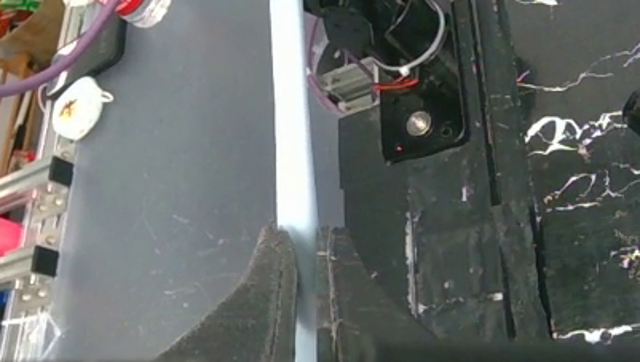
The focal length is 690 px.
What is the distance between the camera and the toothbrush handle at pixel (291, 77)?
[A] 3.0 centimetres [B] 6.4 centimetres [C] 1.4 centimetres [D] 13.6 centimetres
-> [D]
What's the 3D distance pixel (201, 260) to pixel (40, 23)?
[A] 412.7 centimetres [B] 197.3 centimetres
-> [B]
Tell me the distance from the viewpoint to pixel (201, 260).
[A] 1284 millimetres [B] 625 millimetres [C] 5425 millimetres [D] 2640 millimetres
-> [B]
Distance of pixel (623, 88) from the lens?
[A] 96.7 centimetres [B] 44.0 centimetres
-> [B]
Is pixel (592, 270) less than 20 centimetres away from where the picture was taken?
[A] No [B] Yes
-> [A]
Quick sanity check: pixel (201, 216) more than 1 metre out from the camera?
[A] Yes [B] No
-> [B]
